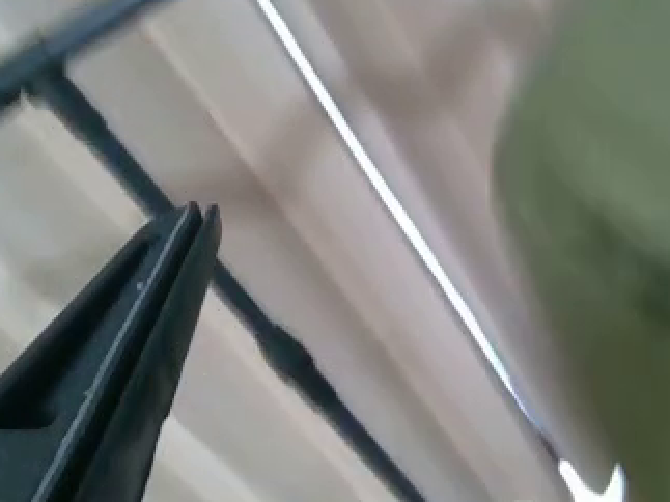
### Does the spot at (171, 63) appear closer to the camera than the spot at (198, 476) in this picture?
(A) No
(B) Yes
B

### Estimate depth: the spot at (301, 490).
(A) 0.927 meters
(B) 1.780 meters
A

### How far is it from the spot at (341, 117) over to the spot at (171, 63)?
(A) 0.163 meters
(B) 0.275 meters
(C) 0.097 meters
A

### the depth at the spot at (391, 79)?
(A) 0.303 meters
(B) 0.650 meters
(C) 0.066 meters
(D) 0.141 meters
B

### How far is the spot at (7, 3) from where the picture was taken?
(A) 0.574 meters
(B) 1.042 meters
A

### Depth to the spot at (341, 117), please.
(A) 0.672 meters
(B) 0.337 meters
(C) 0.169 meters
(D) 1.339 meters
A

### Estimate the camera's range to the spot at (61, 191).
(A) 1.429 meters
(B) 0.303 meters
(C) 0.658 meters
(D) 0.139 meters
C

